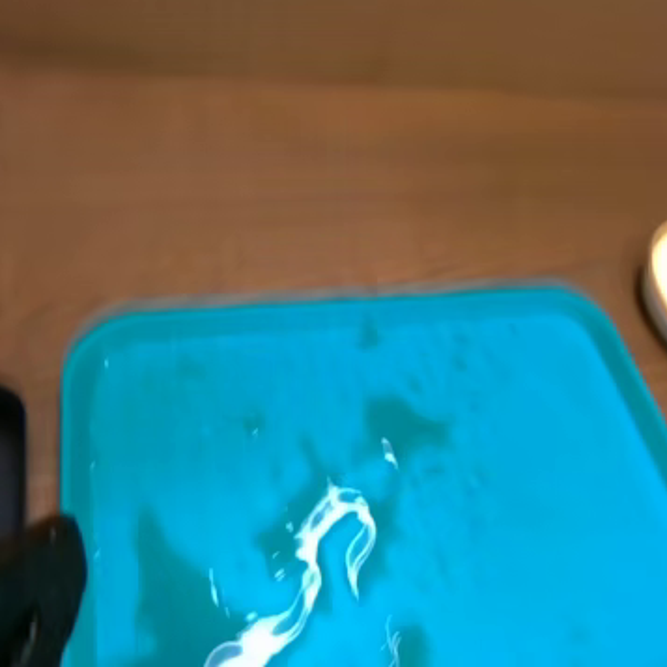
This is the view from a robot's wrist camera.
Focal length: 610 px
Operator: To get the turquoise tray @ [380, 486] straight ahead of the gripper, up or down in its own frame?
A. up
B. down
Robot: B. down
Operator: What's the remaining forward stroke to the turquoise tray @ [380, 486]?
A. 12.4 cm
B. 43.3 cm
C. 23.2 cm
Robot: C. 23.2 cm
